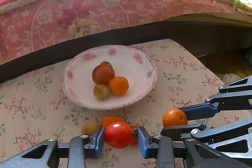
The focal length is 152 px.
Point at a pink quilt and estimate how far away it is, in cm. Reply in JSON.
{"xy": [82, 13], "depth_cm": 31.1}
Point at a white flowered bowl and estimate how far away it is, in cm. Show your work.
Position in the image: (142, 67)
Opposite edges: (61, 82), (157, 73)
Apparent span = sqrt((157 - 61)^2 + (82 - 73)^2) = 96 px
Physical span: about 17.6 cm
Depth = focal length * physical span / apparent span = 152 * 17.6 / 96 = 27.9 cm
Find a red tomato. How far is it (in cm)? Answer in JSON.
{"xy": [118, 134], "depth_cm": 13.7}
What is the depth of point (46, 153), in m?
0.074
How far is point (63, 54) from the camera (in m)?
0.347
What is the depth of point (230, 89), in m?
0.145
